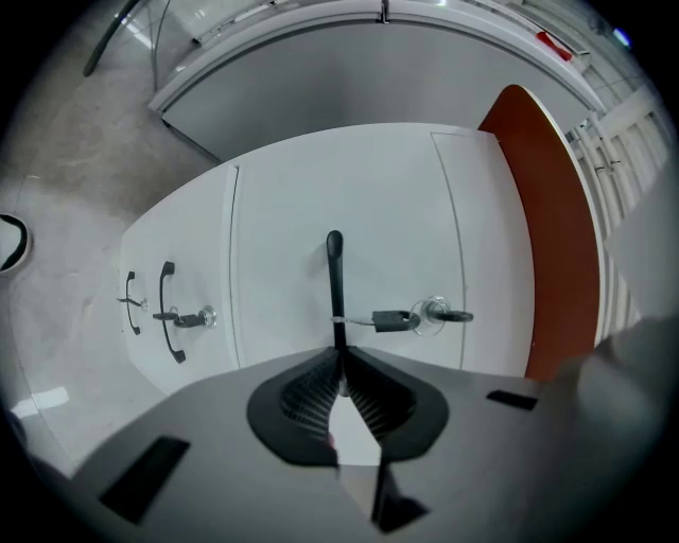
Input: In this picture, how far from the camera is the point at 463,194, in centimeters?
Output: 10.0 cm
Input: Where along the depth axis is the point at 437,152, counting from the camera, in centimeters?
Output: 10.5 cm
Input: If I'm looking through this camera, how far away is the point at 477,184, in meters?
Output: 0.098 m
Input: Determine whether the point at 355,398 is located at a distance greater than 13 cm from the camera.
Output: nope
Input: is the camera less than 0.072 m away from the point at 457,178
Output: nope
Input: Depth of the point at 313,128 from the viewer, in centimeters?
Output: 44.4 cm
